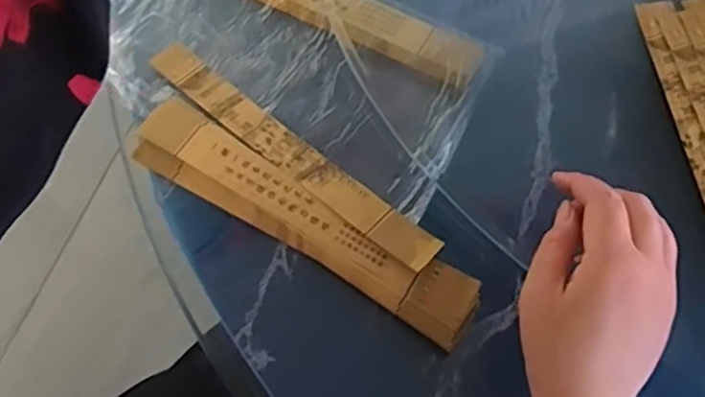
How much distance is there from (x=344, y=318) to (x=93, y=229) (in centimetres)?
90.1

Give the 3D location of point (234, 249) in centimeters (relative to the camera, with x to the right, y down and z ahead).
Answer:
(-8.1, 3.5, 46.0)

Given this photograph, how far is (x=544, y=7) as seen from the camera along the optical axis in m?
0.657

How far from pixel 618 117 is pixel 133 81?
363 millimetres

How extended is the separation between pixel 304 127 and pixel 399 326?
0.538ft

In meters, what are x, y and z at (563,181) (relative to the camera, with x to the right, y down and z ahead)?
(0.125, -0.010, 0.395)

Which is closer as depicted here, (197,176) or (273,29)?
(197,176)

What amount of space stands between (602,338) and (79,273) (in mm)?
1047

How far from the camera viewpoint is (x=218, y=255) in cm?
45.9

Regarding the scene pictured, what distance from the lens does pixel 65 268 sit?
3.916 ft

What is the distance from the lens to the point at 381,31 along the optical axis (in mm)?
502

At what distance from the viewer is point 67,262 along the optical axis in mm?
1198

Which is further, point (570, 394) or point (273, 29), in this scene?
point (273, 29)

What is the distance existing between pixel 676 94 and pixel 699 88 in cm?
1.4

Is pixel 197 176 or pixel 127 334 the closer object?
pixel 197 176

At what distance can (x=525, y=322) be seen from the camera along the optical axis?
0.369 metres

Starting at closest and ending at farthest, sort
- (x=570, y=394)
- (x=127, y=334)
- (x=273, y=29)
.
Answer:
1. (x=570, y=394)
2. (x=273, y=29)
3. (x=127, y=334)

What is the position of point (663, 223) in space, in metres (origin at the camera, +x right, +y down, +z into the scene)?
(0.171, 0.014, 0.367)

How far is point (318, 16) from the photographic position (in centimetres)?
52.1

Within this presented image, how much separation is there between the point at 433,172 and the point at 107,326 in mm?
862

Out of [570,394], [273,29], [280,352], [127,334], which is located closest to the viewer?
[570,394]

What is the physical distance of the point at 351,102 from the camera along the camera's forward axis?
1.638 ft

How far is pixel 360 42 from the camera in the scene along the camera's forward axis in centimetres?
50.7
